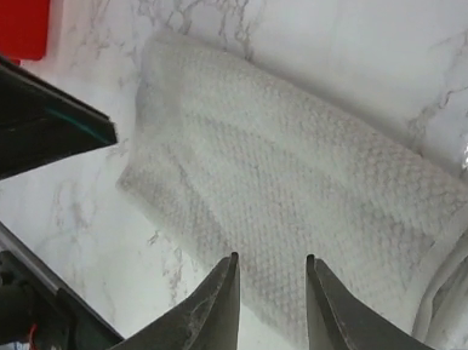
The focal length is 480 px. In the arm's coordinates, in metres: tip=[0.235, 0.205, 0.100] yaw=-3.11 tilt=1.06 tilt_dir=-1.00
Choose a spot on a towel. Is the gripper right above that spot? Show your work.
Towel: pixel (246, 165)
Spot straight below the gripper: (379, 249)
Offset right in the picture ≈ -0.091 m
Offset up in the picture ≈ 0.040 m
Picture right, in the arm's axes = (cos(yaw), sin(yaw)) = (cos(-3.11), sin(-3.11)) = (-1.000, -0.032)
Picture up, in the arm's axes = (-sin(yaw), cos(yaw)) = (0.032, -1.000)
Move = offset right × picture right + offset up × picture up = -0.091 × (-1.000, -0.032) + 0.040 × (0.032, -1.000) = (0.092, -0.037) m
Target = tip + move = (0.235, 0.205) + (0.092, -0.037) = (0.327, 0.168) m
Distance to move = √(0.092² + (-0.037)²) = 0.099 m
Lined up (within 0.02 m)? 0.099 ≥ 0.02, so no
